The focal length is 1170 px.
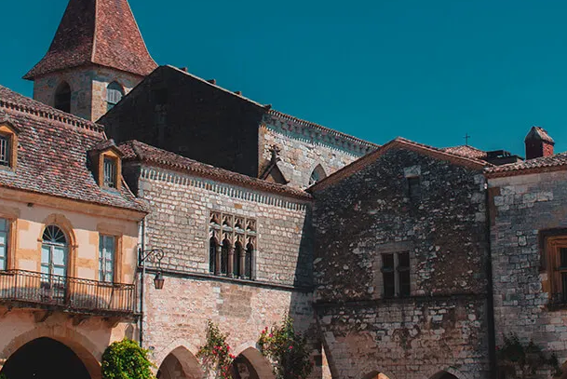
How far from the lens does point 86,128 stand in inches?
1234

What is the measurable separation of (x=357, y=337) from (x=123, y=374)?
889 cm

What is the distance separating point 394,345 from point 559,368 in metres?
5.13

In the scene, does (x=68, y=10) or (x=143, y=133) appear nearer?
(x=143, y=133)

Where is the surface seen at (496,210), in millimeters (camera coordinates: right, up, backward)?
(6122, -615, -33401)

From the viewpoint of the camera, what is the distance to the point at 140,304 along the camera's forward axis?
30501 millimetres

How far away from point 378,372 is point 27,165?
1284 centimetres

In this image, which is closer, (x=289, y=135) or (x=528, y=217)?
(x=528, y=217)

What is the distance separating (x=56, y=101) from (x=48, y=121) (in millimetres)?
16723

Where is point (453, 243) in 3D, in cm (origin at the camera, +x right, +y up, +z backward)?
(498, -158, -3400)

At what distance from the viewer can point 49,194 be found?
28.3 metres

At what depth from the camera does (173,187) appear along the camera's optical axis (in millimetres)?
32210

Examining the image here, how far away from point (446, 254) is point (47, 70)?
20.0 meters

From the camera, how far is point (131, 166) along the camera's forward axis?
3145 centimetres

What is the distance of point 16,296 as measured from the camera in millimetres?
27198

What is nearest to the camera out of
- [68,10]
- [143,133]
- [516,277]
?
[516,277]

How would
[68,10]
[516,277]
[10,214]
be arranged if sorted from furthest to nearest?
[68,10], [516,277], [10,214]

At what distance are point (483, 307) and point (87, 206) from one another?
458 inches

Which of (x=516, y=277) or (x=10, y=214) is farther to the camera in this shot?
(x=516, y=277)

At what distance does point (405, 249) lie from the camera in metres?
34.9

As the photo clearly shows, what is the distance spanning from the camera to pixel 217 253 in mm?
33388

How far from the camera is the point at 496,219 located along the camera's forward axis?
109 ft

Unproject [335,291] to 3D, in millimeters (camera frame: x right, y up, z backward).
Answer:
(1620, -3150, -36239)
